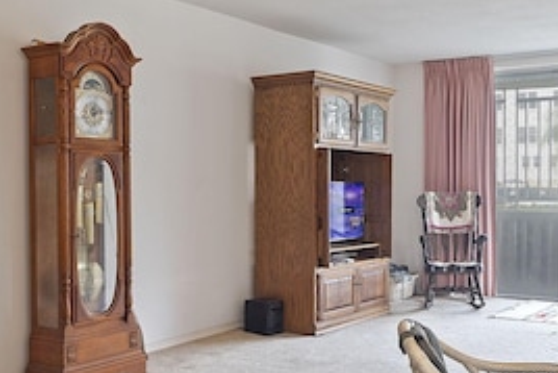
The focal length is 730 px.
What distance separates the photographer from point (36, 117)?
4364 millimetres

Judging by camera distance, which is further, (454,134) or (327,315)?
(454,134)

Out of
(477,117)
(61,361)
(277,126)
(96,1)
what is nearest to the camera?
(61,361)

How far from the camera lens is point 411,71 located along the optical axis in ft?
25.2

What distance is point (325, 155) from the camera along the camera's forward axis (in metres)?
5.76

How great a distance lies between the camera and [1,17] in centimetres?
433

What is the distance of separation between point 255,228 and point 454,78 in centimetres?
278

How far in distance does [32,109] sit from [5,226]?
0.67 metres

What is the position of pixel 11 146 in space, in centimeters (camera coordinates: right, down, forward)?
(-146, -21, 435)

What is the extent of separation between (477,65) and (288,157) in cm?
256

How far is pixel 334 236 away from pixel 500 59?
262 cm

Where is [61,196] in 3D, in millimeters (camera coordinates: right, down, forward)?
(-1157, 64, 4178)

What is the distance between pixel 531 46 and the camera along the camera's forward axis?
258 inches

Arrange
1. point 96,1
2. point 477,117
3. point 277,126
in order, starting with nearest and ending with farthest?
1. point 96,1
2. point 277,126
3. point 477,117

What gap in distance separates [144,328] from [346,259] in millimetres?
1786

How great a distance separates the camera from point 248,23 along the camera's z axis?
5.98 metres

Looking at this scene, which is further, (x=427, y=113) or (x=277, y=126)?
(x=427, y=113)

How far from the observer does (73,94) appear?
4247 mm

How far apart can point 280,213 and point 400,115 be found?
2.52 m

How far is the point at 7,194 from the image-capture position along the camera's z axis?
432 centimetres

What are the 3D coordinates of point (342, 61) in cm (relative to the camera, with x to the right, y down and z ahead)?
(63, -120, 711)

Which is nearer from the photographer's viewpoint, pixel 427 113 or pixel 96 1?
pixel 96 1

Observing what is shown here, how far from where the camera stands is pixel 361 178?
6.92m
